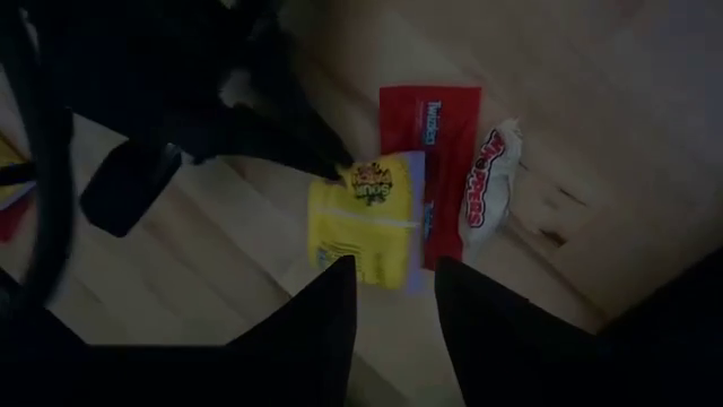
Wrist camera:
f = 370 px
Question: how far is the red wrapper at (427, 113) from the yellow wrapper at (365, 213) in real life
Tell me briefly.
Answer: Straight line: 6.8 cm.

Question: Does a 3 cm opening suffice to grasp the yellow wrapper at (365, 213) across its width?
Answer: no

Question: how far away is the yellow wrapper at (365, 213) from the camera in this shot
Tell me briefly.
Answer: Around 22.2 cm.

